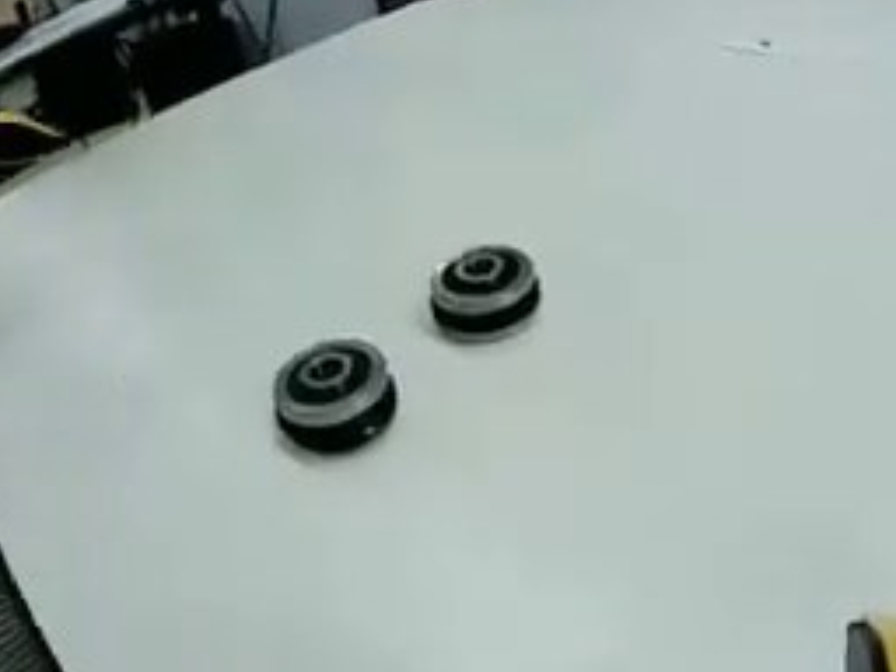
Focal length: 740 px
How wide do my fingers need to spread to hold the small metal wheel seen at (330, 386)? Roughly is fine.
39mm
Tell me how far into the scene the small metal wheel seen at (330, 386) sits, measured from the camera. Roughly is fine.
246mm
